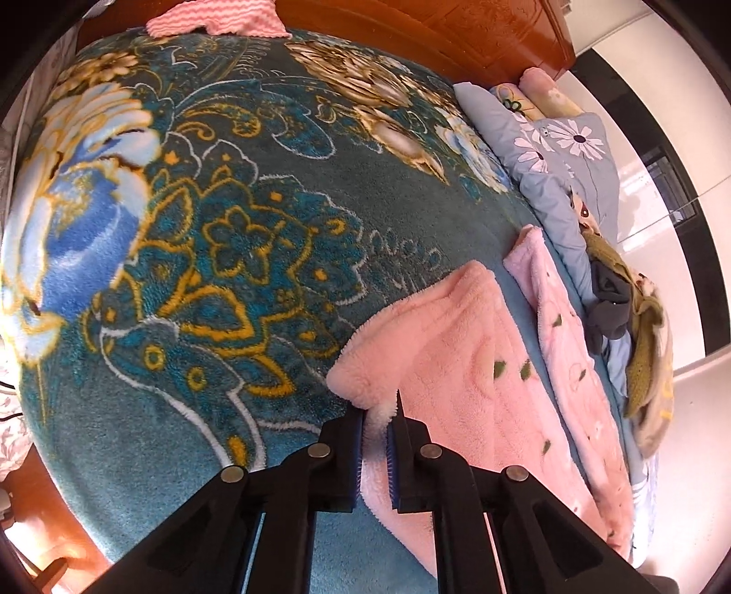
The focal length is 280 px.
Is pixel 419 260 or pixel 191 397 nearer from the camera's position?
pixel 191 397

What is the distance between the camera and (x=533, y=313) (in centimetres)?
27.4

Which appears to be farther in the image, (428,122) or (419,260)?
(428,122)

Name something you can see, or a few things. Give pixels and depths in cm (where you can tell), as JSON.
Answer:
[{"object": "folded pink zigzag cloth", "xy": [214, 18]}, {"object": "teal flowered blanket", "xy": [228, 255], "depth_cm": 11.5}, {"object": "grey-blue daisy quilt", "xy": [562, 151], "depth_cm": 58.9}, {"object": "wooden headboard", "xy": [411, 32]}]

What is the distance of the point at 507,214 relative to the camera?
34.3 cm

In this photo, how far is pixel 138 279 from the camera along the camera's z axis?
87 millimetres

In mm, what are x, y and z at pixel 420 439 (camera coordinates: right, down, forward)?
(16, 37, 84)

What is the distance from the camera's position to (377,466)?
0.100 metres

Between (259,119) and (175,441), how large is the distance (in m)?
0.206

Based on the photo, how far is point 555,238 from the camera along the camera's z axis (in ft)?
1.366

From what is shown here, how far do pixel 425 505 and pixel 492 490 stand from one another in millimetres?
20

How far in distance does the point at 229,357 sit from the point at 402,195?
180 millimetres

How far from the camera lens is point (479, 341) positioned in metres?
0.163

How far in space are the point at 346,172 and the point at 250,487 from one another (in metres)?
0.198

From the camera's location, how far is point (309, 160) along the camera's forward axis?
0.551 ft

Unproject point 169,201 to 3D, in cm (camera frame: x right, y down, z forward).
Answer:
(-10.0, -6.0, 10.4)

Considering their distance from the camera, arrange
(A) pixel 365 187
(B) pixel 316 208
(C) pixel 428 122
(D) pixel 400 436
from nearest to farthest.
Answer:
(D) pixel 400 436
(B) pixel 316 208
(A) pixel 365 187
(C) pixel 428 122

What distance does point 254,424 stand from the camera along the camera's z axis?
99mm
